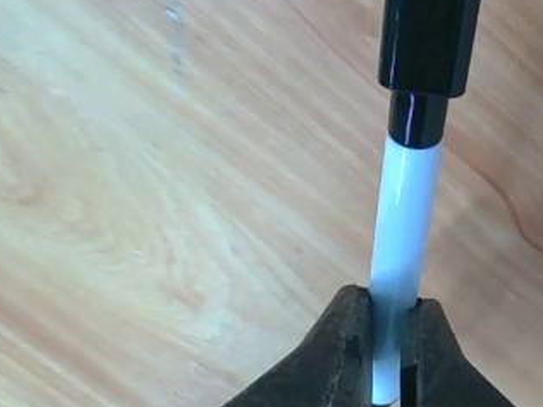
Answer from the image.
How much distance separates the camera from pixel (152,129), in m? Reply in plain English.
In this image, the depth of pixel (152,129) is roughly 0.18 meters.

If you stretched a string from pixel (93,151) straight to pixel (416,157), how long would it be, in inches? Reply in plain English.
The straight-line distance between pixel (93,151) and pixel (416,157) is 4 inches.

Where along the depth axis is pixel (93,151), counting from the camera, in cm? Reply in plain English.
Pixel (93,151) is at a depth of 19 centimeters.

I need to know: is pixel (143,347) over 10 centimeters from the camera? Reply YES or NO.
YES

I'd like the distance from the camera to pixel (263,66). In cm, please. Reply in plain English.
The depth of pixel (263,66) is 16 centimeters.

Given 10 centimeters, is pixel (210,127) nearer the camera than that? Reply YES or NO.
NO

